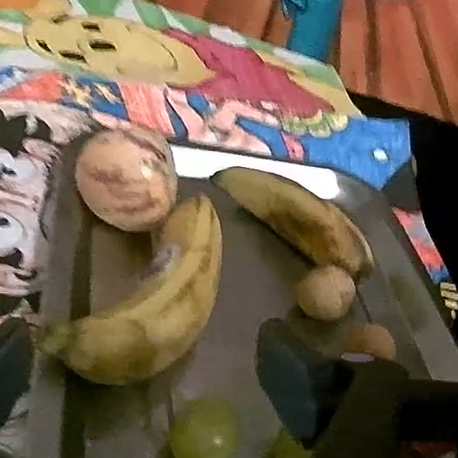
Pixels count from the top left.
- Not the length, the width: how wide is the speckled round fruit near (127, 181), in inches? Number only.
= 2.0
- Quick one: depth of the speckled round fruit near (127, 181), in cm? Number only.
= 29.3
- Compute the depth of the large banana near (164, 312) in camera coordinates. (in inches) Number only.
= 8.9
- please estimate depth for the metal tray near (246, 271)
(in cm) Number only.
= 31.3
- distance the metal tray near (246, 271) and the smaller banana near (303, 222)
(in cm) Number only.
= 4.6
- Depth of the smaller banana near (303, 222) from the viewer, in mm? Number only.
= 329
